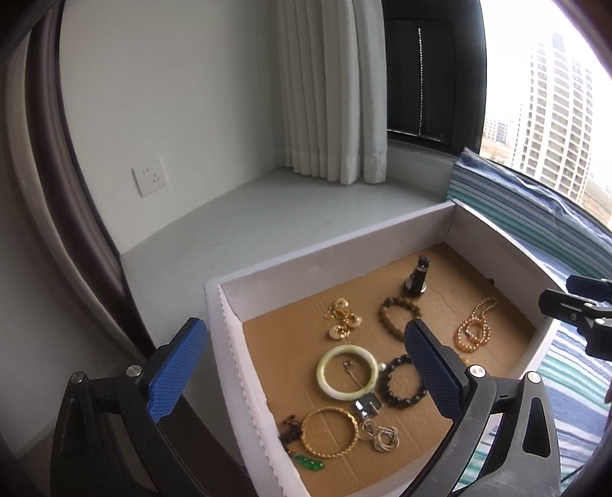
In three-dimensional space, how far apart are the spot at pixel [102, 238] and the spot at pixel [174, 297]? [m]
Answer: It comes to 0.302 m.
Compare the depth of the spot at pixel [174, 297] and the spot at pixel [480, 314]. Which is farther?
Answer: The spot at pixel [174, 297].
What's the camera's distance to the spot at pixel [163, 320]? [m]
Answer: I'd say 0.373 m.
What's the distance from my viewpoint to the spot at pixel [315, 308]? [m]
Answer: Approximately 0.370 m.
